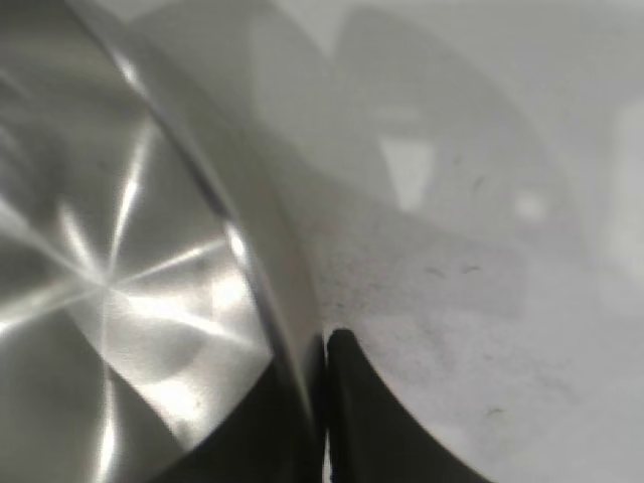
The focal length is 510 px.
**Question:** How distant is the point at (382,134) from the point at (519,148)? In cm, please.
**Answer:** The Euclidean distance from the point at (519,148) to the point at (382,134) measures 4.1cm.

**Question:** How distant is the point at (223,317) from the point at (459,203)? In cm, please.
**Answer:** The Euclidean distance from the point at (459,203) to the point at (223,317) measures 8.2cm.

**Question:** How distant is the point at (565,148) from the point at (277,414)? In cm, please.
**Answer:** The Euclidean distance from the point at (277,414) to the point at (565,148) measures 11.3cm.

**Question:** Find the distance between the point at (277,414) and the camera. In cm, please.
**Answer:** The distance between the lens and the point at (277,414) is 8.3cm.

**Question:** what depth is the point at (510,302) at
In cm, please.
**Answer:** The camera is separated from the point at (510,302) by 16.1cm.

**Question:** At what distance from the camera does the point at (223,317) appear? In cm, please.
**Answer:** The estimated depth of the point at (223,317) from the camera is 16.3cm.

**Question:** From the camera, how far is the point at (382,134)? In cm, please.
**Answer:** In this image, the depth of the point at (382,134) is roughly 16.2cm.

